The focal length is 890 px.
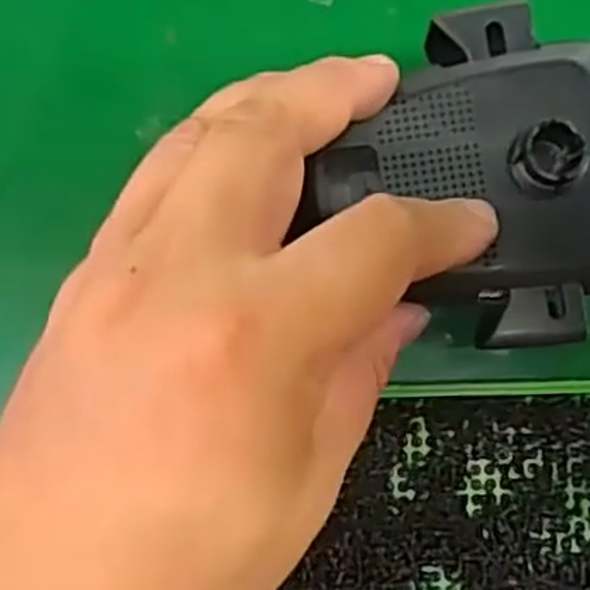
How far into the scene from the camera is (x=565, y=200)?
239 millimetres

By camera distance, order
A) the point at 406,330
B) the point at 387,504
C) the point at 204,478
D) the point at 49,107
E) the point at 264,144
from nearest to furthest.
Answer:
the point at 204,478 → the point at 264,144 → the point at 406,330 → the point at 387,504 → the point at 49,107

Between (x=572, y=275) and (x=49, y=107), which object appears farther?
(x=49, y=107)

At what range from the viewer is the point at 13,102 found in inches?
12.71

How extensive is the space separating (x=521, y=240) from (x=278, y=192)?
0.07 meters

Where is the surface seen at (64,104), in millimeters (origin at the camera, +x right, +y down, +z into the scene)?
(-80, -66, 322)

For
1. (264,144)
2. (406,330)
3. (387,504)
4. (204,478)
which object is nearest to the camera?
(204,478)

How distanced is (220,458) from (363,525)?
0.345ft

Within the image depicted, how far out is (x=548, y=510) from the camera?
27.3 cm

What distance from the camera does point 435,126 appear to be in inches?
9.51

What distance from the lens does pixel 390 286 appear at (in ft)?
0.64

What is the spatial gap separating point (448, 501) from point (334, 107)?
0.420 feet

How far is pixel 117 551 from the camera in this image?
18.3cm

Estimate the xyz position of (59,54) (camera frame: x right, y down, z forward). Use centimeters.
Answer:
(-8.2, -8.4, 32.4)

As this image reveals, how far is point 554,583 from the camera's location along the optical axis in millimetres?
267

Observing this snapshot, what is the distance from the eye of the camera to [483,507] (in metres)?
0.27

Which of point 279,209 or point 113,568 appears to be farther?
point 279,209

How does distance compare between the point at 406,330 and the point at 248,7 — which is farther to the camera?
the point at 248,7

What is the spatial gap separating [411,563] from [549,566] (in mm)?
43

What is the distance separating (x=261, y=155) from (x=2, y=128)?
0.503ft

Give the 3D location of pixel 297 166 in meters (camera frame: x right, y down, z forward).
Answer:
(0.001, -0.030, 0.213)

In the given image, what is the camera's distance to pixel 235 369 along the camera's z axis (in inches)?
7.04
